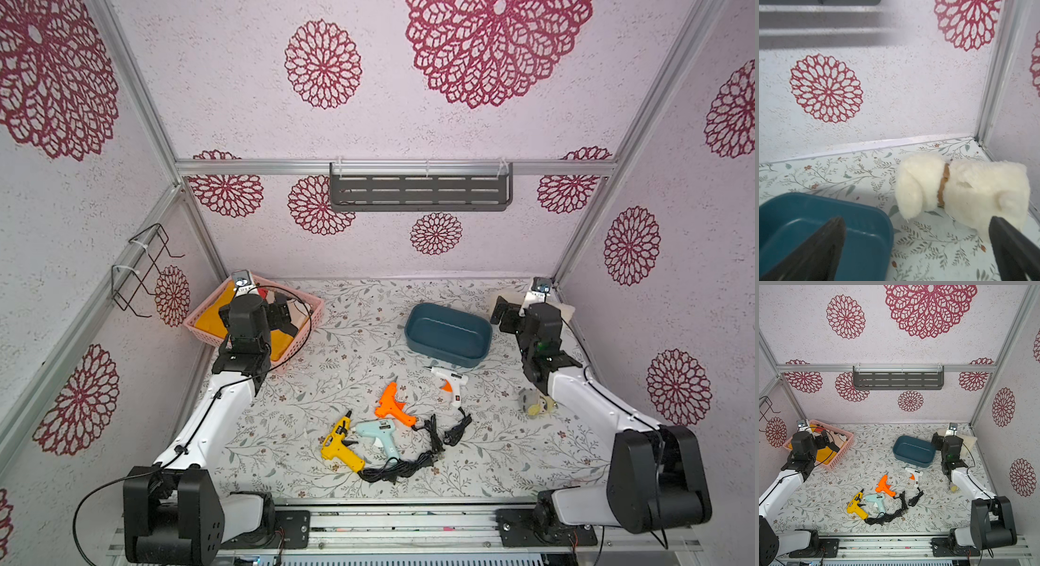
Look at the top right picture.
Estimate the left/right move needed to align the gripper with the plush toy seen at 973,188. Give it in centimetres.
8.2 cm to the right
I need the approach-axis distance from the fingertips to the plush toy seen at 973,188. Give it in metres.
0.116 m
